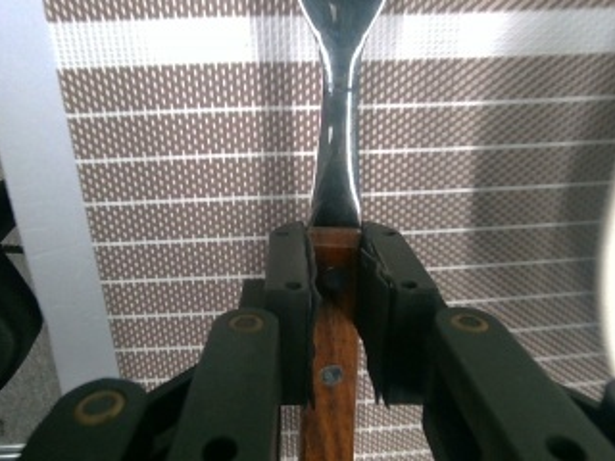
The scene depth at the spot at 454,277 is 14.0 cm.
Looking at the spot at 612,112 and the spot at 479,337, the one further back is the spot at 612,112.
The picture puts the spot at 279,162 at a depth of 12.2 cm.
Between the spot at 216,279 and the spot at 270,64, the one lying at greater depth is the spot at 216,279.
